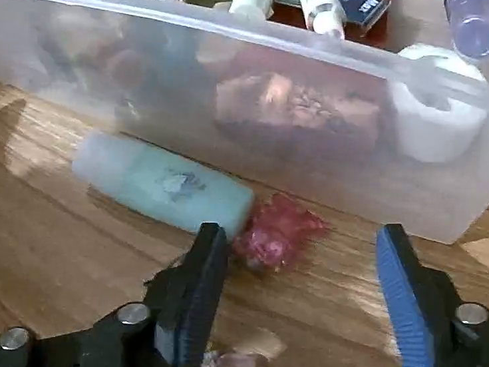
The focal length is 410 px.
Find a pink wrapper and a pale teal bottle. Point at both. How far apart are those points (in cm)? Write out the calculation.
Pink wrapper: at (280, 232), depth ≈ 13.0 cm
Pale teal bottle: at (167, 186), depth ≈ 13.1 cm
Difference in the image plane ≈ 4.0 cm
Depth difference = 13.1 - 13.0 = 0.1 cm
Distance = √(difference in the image plane² + depth difference²) = √(4.0² + 0.1²) = 4.0 cm
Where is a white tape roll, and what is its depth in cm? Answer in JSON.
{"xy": [440, 119], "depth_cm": 8.4}
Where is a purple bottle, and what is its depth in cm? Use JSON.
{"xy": [473, 6], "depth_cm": 14.3}
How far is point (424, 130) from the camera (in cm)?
8.9
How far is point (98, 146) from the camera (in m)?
0.143
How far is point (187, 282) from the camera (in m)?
0.084
